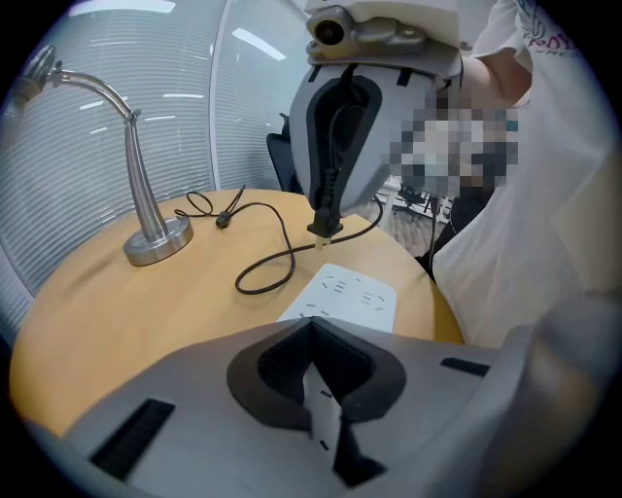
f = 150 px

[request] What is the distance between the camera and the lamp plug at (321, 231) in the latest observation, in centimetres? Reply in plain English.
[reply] Along the camera's viewing axis, the lamp plug at (321, 231) in the latest observation is 10.5 centimeters out.
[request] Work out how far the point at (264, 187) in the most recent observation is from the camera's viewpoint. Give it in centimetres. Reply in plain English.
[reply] From the lens, the point at (264, 187) in the most recent observation is about 109.2 centimeters away.
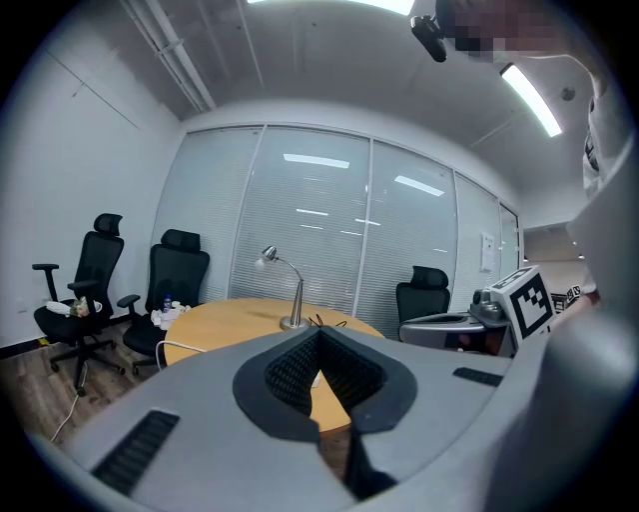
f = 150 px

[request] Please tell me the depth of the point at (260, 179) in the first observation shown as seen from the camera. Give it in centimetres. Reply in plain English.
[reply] The estimated depth of the point at (260, 179) in the first observation shown from the camera is 102.6 centimeters.
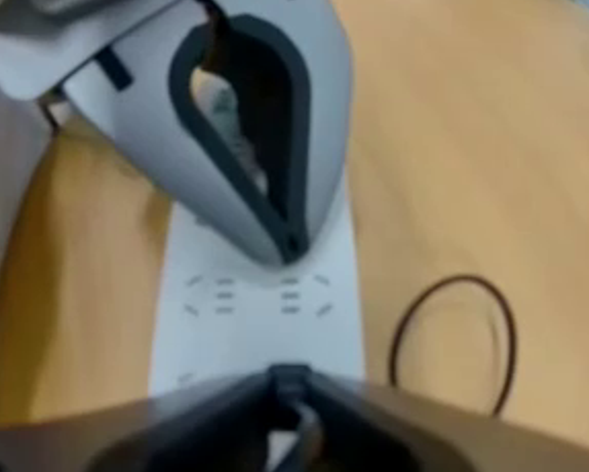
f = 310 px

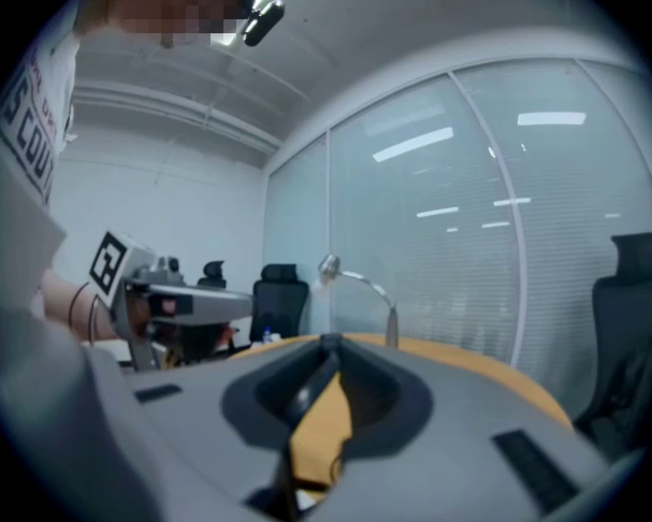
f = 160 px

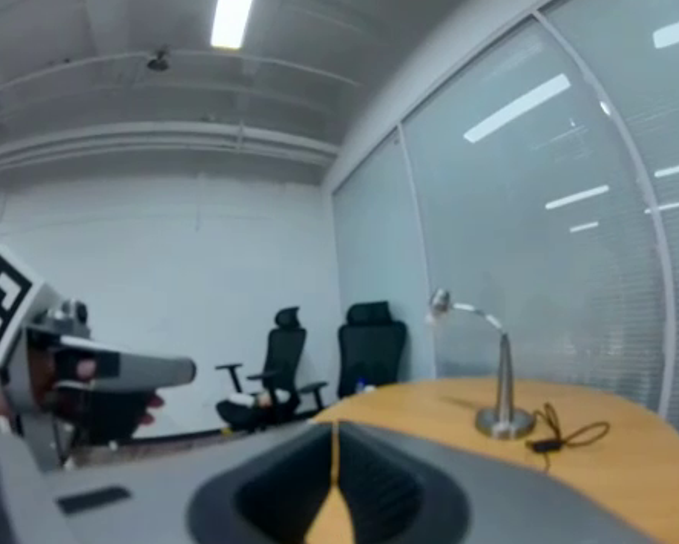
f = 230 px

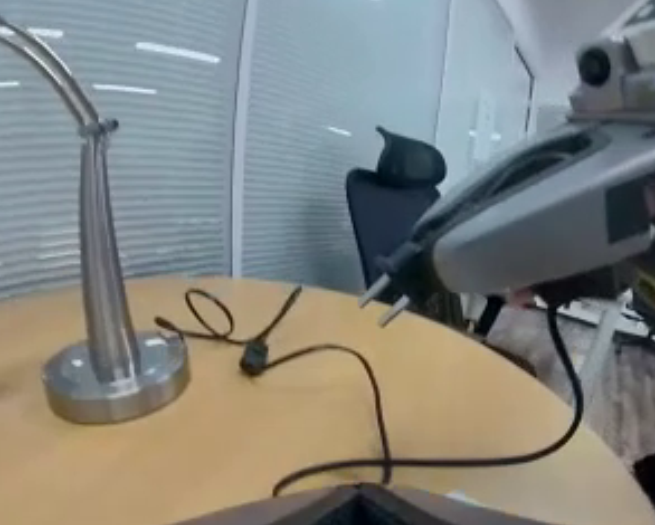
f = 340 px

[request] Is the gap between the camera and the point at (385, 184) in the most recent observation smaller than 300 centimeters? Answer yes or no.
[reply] Yes.
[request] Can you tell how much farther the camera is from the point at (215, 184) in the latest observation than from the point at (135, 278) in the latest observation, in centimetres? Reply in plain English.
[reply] Relative to the camera, the point at (215, 184) in the latest observation is deeper than the point at (135, 278) in the latest observation by 11.8 centimeters.
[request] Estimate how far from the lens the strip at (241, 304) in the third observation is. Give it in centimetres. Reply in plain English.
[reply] Measured from the camera, the strip at (241, 304) in the third observation is 13.8 centimeters away.
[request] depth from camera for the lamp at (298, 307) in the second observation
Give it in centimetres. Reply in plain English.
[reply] Seen from the camera, the lamp at (298, 307) in the second observation lies at a depth of 69.0 centimeters.
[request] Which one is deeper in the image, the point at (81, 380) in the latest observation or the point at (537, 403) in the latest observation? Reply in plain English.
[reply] Of the point at (537, 403) in the latest observation and the point at (81, 380) in the latest observation, the camera is farther from the point at (537, 403) in the latest observation.
